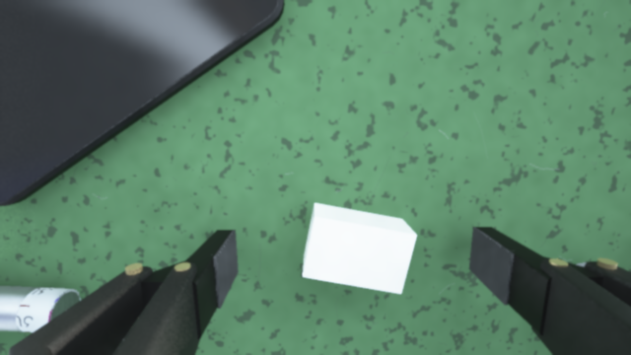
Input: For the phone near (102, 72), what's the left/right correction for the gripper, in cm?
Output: 10.1 cm to the left
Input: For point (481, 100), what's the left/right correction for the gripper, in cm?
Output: 5.5 cm to the right
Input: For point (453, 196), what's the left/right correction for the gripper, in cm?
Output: 4.6 cm to the right
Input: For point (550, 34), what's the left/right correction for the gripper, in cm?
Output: 8.1 cm to the right
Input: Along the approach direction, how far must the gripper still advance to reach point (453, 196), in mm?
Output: 9 mm
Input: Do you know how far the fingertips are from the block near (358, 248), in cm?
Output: 1.3 cm
